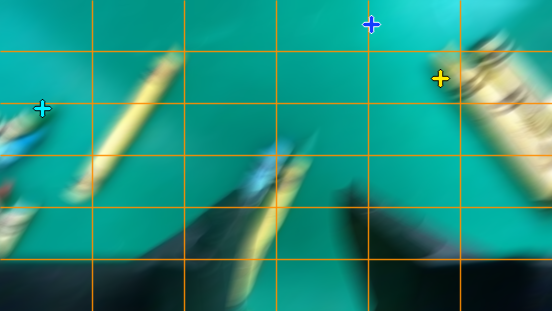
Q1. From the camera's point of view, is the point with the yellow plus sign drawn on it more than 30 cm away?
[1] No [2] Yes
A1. [1] No

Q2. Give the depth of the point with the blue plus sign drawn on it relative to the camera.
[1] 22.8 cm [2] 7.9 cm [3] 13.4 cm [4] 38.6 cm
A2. [3] 13.4 cm

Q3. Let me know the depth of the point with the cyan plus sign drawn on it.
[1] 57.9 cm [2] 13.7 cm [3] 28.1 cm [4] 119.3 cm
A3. [2] 13.7 cm

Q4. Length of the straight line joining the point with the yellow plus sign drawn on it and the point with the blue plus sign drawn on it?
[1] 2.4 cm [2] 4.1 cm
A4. [2] 4.1 cm

